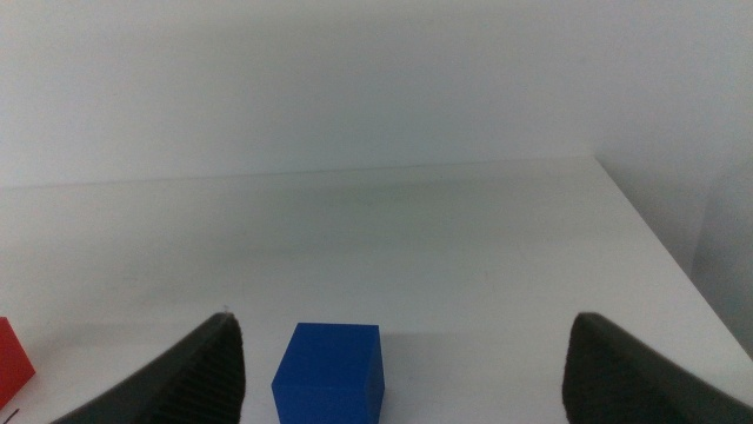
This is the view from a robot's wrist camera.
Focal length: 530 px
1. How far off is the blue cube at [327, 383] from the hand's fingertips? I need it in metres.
0.170
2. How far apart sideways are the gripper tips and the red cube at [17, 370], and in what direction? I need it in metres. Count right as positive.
-0.244
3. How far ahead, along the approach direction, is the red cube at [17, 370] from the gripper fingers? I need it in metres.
0.192
